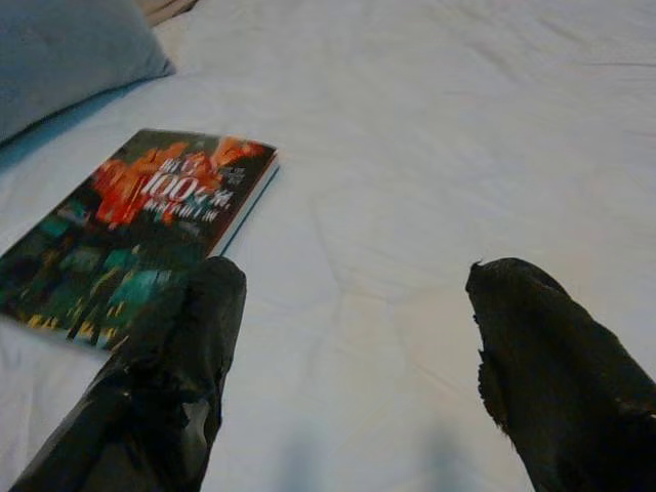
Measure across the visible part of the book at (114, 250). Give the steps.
Actual size: about 20.2 cm
Opposite edges: (31, 327), (238, 138)
Apparent size = sqrt((238 - 31)^2 + (327 - 138)^2) = 280 px
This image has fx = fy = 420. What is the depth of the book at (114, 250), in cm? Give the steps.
Depth = focal length * actual size / apparent size = 420 * 20.2 / 280 = 30.3 cm
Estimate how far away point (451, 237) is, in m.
0.294
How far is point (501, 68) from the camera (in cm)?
45.1
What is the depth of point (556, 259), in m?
0.276
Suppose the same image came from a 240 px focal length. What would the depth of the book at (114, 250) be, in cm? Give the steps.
Depth = focal length * actual size / apparent size = 240 * 20.2 / 280 = 17.3 cm
